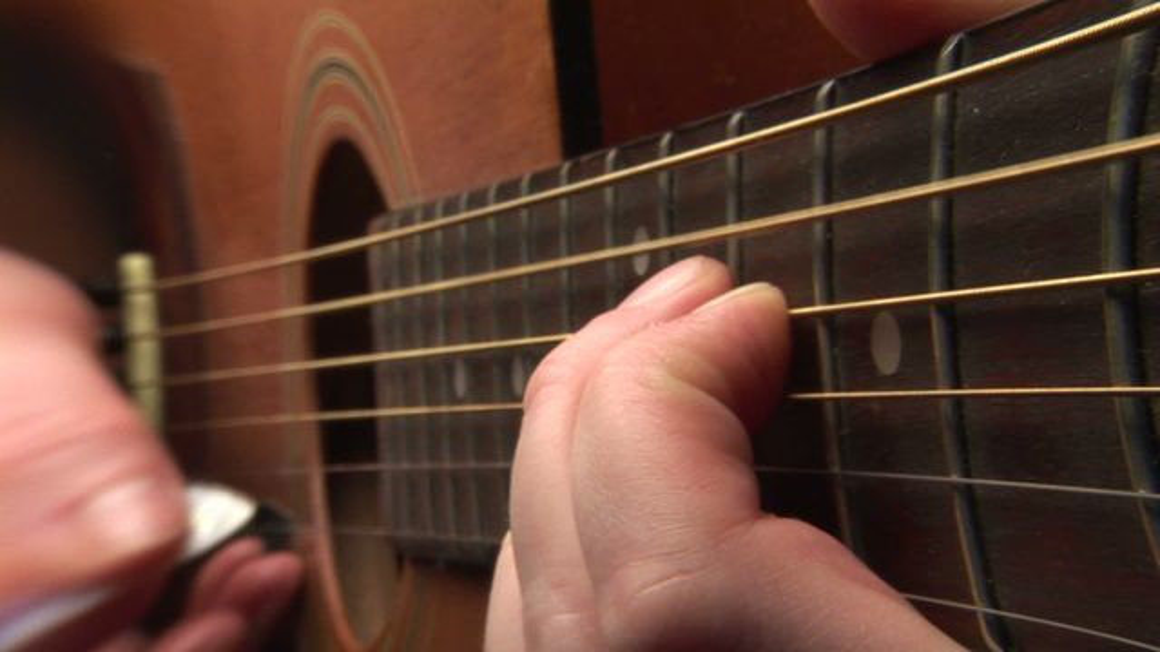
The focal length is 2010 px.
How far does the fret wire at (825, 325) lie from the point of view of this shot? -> about 24.6 centimeters
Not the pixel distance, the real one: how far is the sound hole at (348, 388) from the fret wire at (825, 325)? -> about 14.2 centimeters
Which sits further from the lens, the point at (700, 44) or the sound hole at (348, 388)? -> the sound hole at (348, 388)
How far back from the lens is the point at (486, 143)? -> about 32.3 centimeters
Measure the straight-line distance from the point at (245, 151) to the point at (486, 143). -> about 8.1 centimeters
